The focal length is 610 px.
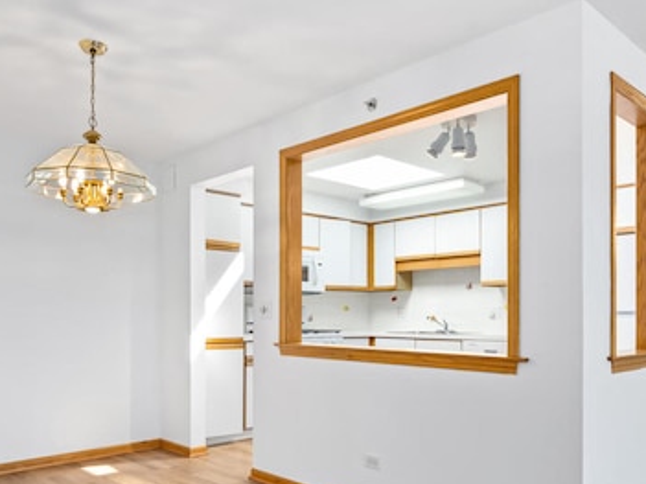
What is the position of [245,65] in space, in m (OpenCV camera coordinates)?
(-0.43, -0.96, 3.54)

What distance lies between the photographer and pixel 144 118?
14.6ft

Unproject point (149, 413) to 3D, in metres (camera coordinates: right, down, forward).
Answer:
(-1.58, 1.57, 5.39)

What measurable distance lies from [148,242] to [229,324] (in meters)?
1.05

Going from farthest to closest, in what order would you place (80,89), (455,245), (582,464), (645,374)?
(455,245) > (80,89) > (645,374) > (582,464)

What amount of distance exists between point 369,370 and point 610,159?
169 centimetres

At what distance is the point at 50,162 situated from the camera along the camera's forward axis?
9.89 feet

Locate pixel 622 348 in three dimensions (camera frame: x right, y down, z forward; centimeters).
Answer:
(231, 83, 454)

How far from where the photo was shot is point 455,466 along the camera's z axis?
2.97 meters

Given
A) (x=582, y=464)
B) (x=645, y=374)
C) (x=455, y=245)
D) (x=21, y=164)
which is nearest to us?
(x=582, y=464)

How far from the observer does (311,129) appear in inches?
162

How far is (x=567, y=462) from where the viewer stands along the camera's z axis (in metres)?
2.55

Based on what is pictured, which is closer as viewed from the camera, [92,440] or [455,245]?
[92,440]

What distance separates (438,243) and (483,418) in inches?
164

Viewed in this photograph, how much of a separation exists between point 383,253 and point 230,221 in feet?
8.02

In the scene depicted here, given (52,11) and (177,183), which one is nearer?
(52,11)

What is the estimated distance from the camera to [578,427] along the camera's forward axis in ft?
8.30

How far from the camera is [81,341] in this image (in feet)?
16.6

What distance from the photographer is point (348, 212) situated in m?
7.53

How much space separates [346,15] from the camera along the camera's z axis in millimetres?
2977

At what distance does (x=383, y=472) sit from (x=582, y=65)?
2.31 metres

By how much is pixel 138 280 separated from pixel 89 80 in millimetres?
2208
